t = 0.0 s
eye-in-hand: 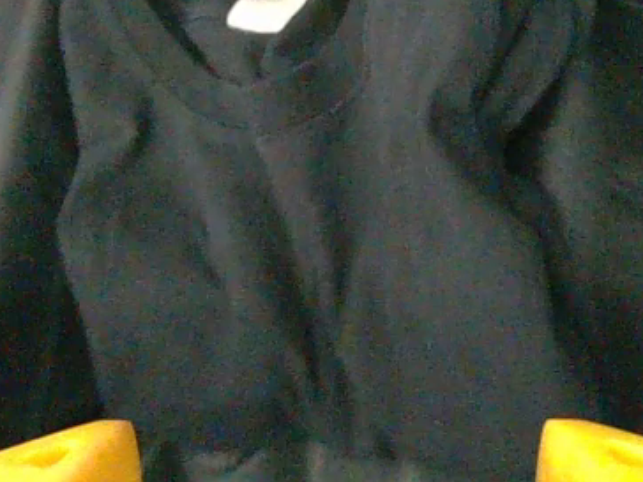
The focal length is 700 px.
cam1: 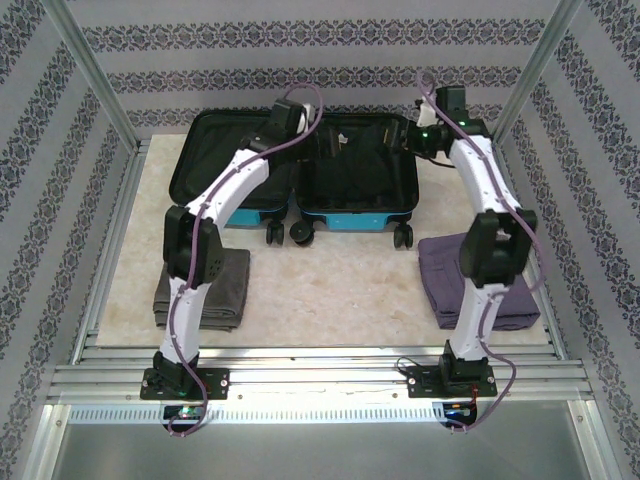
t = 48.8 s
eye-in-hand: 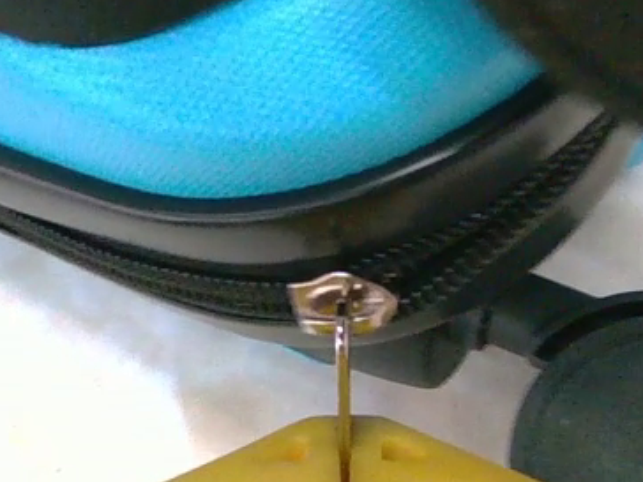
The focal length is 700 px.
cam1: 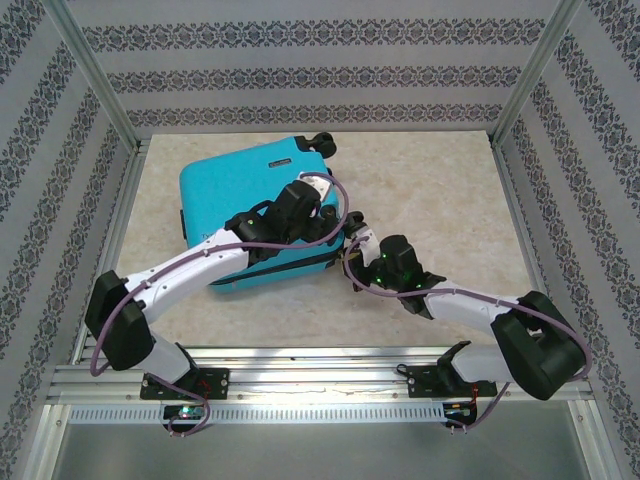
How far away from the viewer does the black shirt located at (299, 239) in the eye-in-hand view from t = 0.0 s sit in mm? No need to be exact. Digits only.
285
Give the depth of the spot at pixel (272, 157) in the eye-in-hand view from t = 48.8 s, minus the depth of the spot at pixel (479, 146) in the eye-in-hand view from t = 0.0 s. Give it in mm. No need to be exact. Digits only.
-149
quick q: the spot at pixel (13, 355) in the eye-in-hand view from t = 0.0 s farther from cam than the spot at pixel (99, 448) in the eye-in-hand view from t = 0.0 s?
yep
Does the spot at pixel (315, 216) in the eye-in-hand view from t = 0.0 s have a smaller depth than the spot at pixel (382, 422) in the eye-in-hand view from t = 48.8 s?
nope
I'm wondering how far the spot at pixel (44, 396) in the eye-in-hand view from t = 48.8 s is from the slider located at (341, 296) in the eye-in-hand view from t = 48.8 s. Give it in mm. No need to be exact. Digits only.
161
